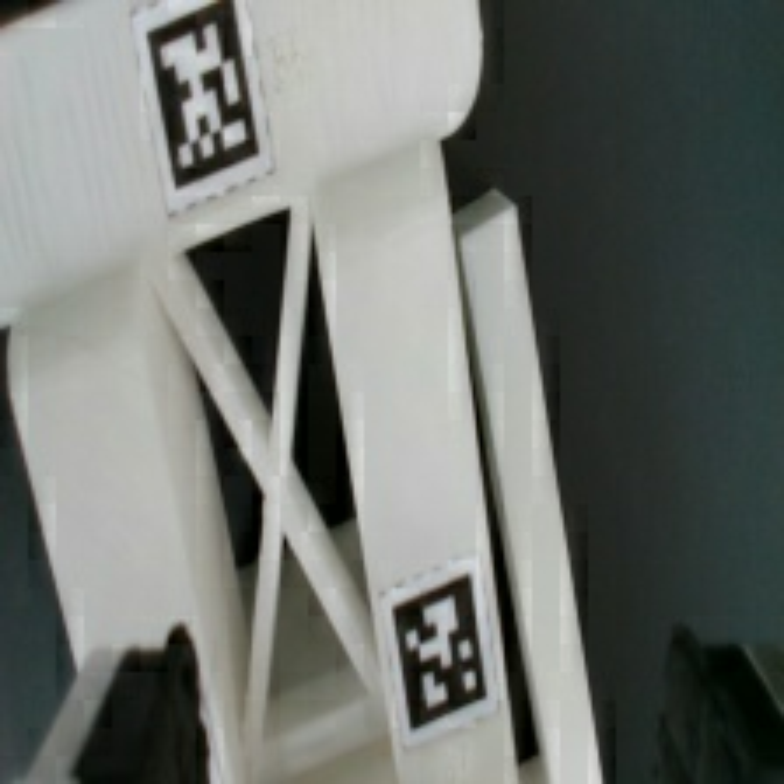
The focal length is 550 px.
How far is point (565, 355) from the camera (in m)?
0.231
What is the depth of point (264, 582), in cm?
13.9
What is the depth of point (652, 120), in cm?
21.7
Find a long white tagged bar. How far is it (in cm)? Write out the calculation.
Location: (383, 229)
Edge pixels: (353, 475), (478, 460)
Size in the image = sqrt((478 - 353)**2 + (475 - 460)**2) = 126 px
Real size ~ 3.0 cm
Distance from the camera = focal length * real size / size in the image = 550 * 3.0 / 126 = 13.1 cm
